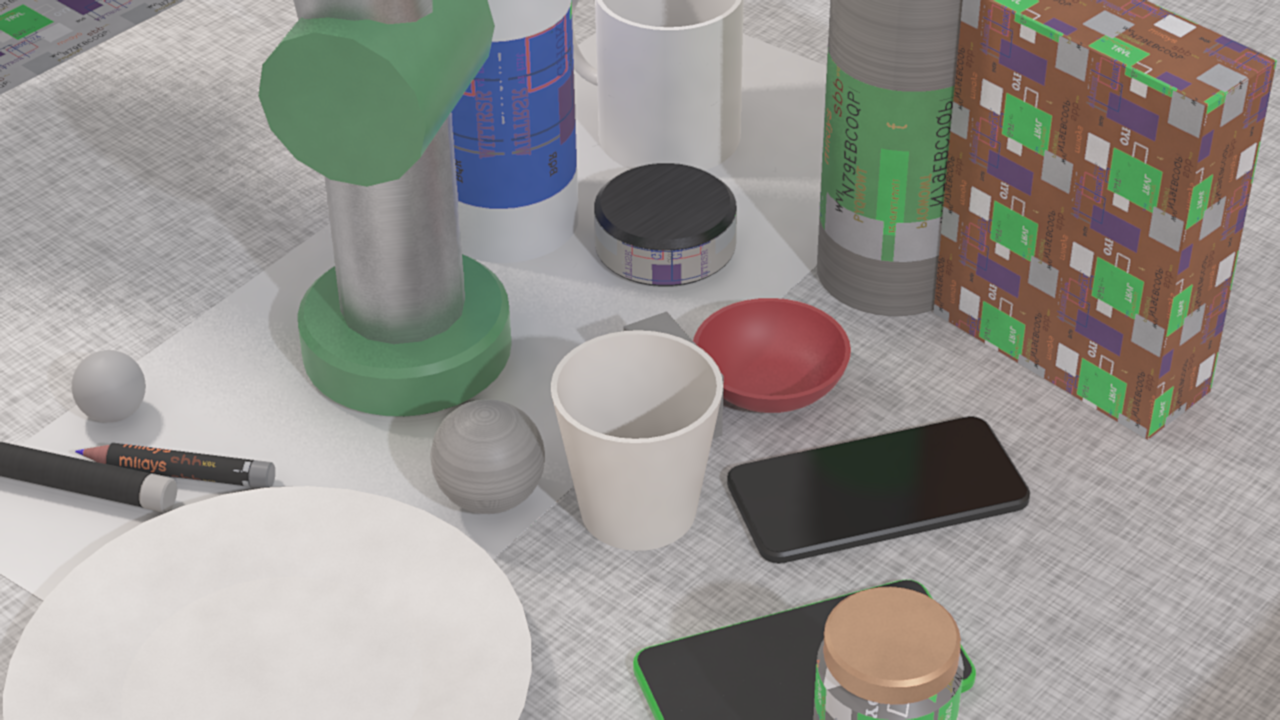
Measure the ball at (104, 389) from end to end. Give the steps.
Actual span ~ 3.9 cm
Edges: (83, 412), (134, 360)
Span in the image = sqrt((134 - 83)**2 + (412 - 360)**2) = 73 px
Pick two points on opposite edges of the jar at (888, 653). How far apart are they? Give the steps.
Actual span ~ 6.0 cm
Edges: (818, 653), (959, 653)
Span in the image = 959 - 818 = 141 px
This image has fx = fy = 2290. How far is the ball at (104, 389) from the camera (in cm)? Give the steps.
Depth = focal length * actual span / span in the image = 2290 * 3.9 / 73 = 122.3 cm
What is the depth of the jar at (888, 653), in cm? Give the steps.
Depth = focal length * actual span / span in the image = 2290 * 6.0 / 141 = 97.4 cm
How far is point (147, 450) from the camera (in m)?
1.223
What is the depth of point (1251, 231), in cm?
138.7
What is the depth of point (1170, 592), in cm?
115.7
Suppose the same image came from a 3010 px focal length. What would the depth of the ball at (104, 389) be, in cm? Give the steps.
Depth = focal length * actual span / span in the image = 3010 * 3.9 / 73 = 160.8 cm
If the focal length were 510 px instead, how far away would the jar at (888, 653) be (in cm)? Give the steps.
Depth = focal length * actual span / span in the image = 510 * 6.0 / 141 = 21.7 cm
